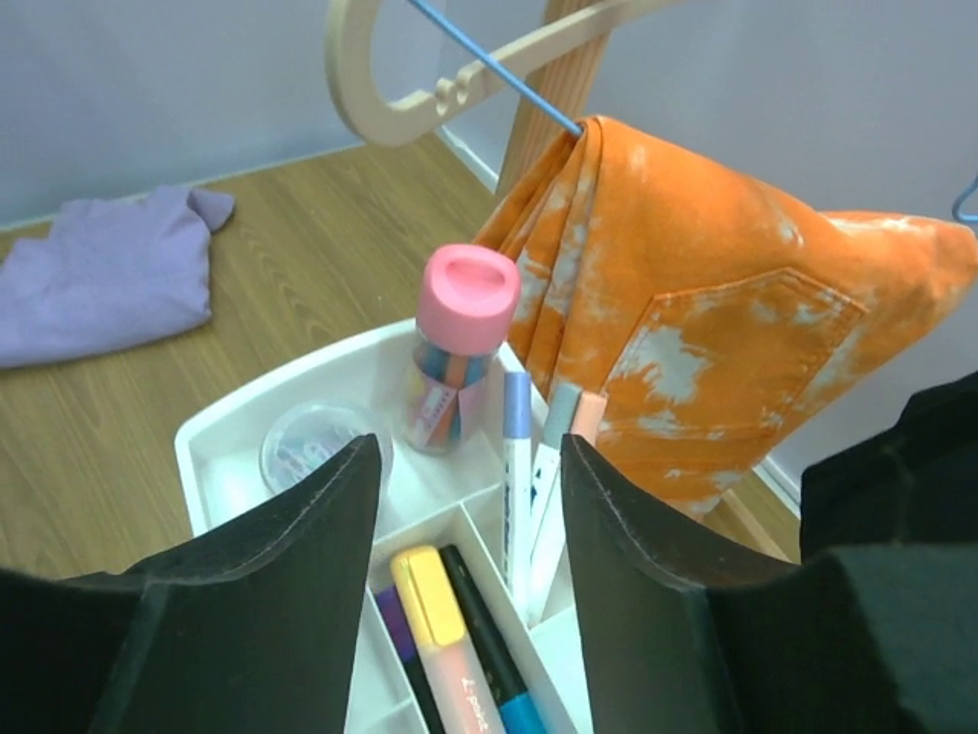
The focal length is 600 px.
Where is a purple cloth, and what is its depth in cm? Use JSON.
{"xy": [116, 279], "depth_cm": 56.6}
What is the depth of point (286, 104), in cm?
76.0
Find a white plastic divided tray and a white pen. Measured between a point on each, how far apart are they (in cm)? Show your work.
White plastic divided tray: at (456, 485), depth ≈ 33.0 cm
White pen: at (517, 419), depth ≈ 26.9 cm
Offset across the image ≈ 5.2 cm
Depth offset = 33.0 - 26.9 = 6.1 cm
Total distance = √(offset across the image² + depth offset²) = √(5.2² + 6.1²) = 8.0 cm
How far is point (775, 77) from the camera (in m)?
0.500
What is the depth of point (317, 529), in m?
0.094
